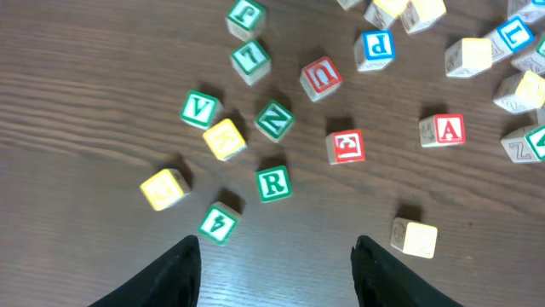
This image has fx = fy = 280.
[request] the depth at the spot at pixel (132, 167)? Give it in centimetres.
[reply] 29.2 centimeters
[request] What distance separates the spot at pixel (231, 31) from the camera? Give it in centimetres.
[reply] 30.4 centimeters
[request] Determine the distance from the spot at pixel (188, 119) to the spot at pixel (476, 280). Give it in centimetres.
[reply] 34.2 centimeters
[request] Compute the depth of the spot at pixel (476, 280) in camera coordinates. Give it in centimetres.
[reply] 29.1 centimeters
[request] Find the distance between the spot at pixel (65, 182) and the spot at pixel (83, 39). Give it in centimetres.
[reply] 15.8 centimeters
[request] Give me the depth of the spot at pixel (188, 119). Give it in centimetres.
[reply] 26.8 centimeters
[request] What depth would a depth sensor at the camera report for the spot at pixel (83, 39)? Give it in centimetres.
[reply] 30.3 centimeters
